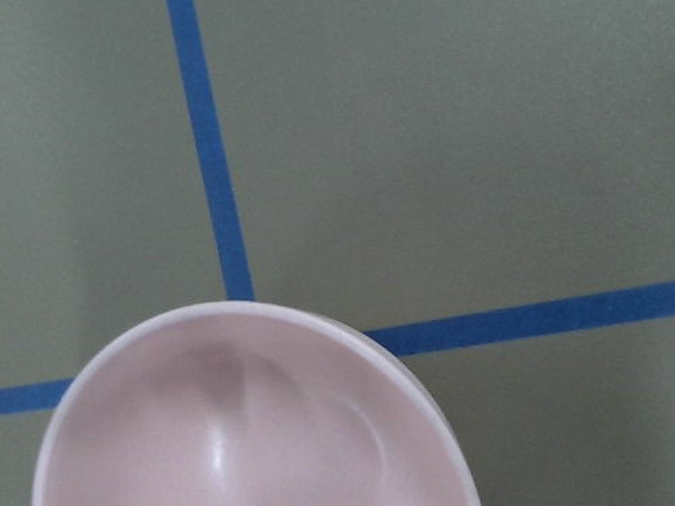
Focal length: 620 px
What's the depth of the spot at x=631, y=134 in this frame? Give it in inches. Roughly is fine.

7in

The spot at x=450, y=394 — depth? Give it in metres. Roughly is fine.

0.20m

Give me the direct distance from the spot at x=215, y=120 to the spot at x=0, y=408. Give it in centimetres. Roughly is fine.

14cm

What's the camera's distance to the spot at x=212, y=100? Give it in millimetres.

218mm

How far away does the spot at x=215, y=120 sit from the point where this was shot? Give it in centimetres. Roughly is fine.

22cm

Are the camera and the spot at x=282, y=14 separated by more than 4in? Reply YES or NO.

YES

